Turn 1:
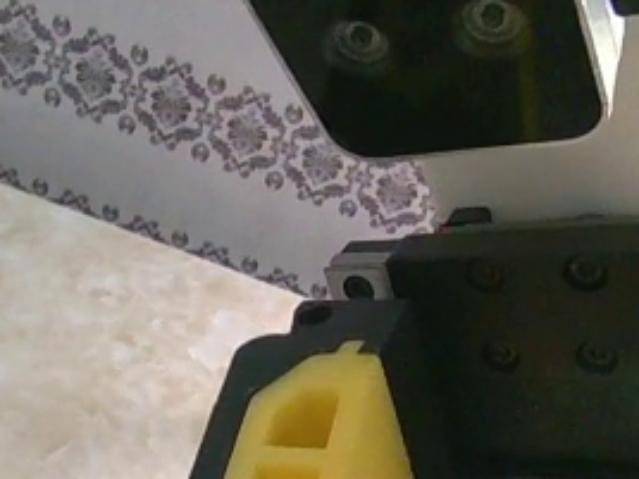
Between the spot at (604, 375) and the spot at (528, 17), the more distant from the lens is the spot at (604, 375).
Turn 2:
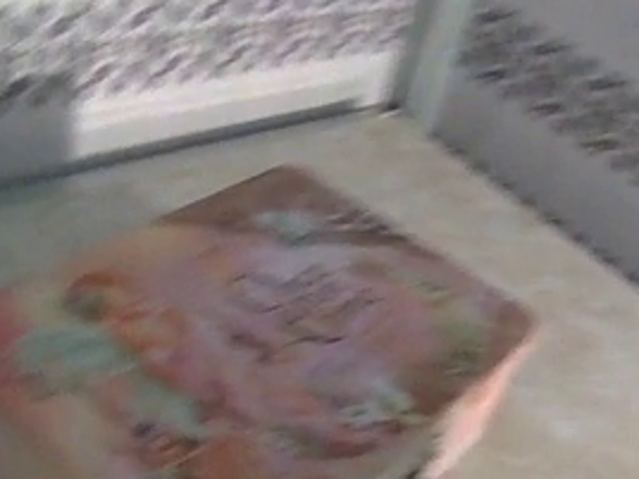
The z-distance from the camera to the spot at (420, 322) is 464 mm.
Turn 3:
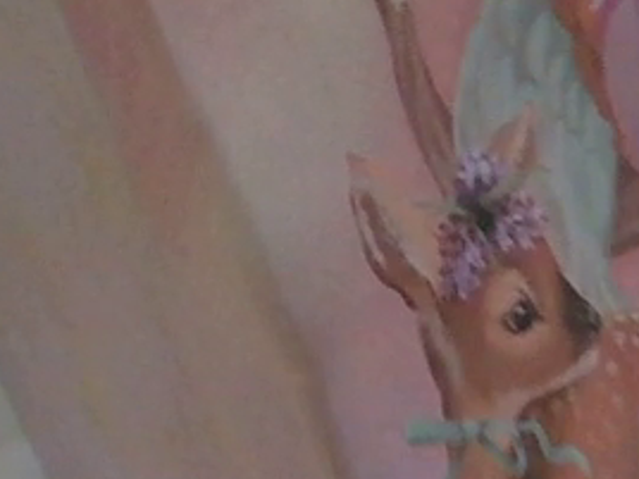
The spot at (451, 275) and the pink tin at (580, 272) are 21 mm apart.
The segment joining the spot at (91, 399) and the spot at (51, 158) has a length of 34 mm.
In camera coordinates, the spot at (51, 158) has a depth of 107 mm.
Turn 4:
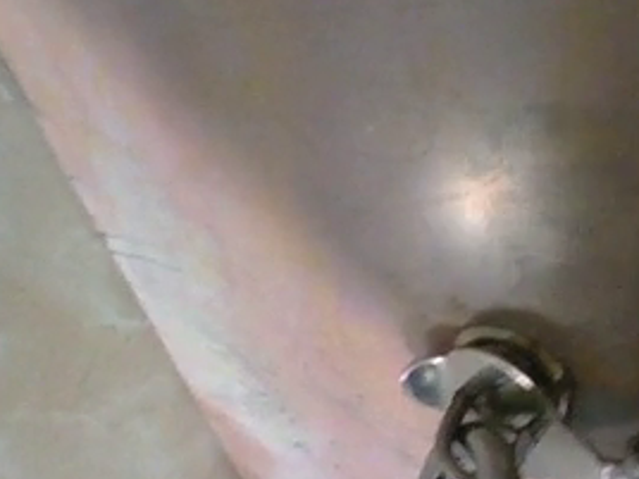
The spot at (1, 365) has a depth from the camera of 108 mm.
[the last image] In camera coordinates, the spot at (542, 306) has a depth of 83 mm.
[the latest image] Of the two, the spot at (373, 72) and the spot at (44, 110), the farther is the spot at (44, 110).
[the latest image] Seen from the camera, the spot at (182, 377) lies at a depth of 145 mm.
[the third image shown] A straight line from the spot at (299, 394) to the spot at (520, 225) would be 34 mm long.
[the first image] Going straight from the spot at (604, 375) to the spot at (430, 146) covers 47 mm.
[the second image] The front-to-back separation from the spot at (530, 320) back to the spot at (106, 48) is 171 mm.
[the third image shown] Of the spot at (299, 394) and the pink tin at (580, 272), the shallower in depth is the spot at (299, 394).
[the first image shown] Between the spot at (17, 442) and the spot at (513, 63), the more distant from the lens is the spot at (17, 442).
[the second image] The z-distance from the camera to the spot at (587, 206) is 806 mm.
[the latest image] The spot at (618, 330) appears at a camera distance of 80 mm.
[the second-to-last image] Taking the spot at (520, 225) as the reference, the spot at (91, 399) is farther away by 21 mm.
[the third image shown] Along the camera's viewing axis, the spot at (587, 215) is 110 mm out.
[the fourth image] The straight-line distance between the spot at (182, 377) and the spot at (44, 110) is 55 mm.
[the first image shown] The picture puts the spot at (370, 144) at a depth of 138 mm.
